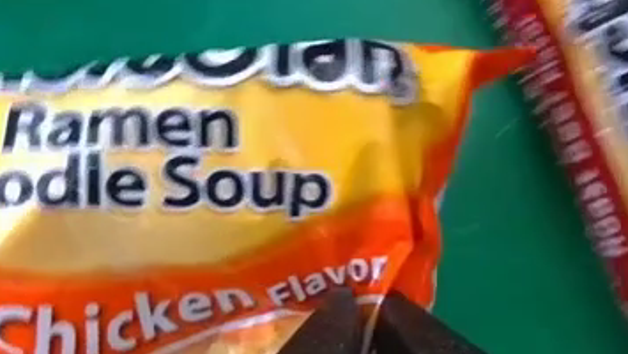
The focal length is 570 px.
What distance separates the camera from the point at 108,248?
96 mm

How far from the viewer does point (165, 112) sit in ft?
0.327

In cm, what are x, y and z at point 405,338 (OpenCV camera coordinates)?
(1.3, 2.3, 8.1)

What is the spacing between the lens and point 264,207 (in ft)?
0.321

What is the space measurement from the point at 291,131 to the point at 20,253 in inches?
1.96

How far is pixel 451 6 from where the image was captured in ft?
0.456

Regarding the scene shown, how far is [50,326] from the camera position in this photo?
0.095 meters

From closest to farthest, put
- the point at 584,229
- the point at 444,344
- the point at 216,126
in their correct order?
the point at 444,344 → the point at 216,126 → the point at 584,229

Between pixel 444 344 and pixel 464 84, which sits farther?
pixel 464 84

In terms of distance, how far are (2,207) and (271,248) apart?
4.6 cm

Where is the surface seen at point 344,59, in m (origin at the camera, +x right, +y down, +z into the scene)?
(0.005, -0.021, 0.103)

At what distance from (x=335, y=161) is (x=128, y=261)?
0.039 meters

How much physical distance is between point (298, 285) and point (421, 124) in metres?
0.037

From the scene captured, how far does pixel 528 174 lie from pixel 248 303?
0.078 metres

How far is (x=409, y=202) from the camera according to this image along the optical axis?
4.11 inches

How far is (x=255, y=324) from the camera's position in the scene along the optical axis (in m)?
0.099

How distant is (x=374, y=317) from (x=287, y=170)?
0.094 feet

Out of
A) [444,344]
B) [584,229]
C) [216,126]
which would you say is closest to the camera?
[444,344]

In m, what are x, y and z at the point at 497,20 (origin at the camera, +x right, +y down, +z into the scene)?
(0.041, -0.034, 0.129)

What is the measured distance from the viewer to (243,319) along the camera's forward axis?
99 mm

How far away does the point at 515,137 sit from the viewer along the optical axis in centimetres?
13.8

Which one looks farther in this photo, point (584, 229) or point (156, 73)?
point (584, 229)
